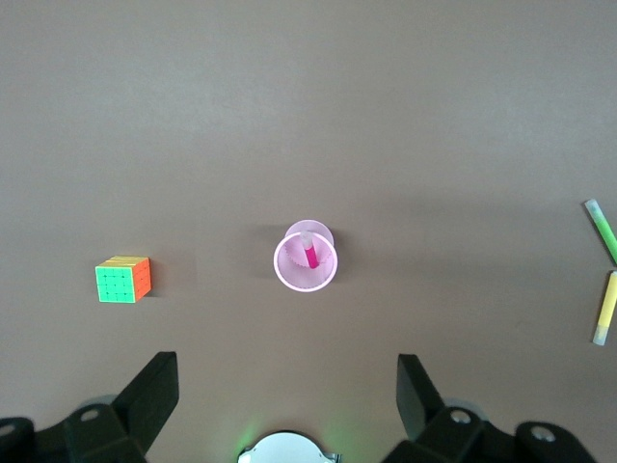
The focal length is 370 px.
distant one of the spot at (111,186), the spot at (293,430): spot at (293,430)
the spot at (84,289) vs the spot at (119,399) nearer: spot at (119,399)
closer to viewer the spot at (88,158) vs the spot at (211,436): spot at (88,158)
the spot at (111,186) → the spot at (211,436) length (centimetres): 50.2
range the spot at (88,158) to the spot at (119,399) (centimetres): 59.8
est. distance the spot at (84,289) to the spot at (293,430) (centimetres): 46.3
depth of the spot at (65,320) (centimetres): 67.4
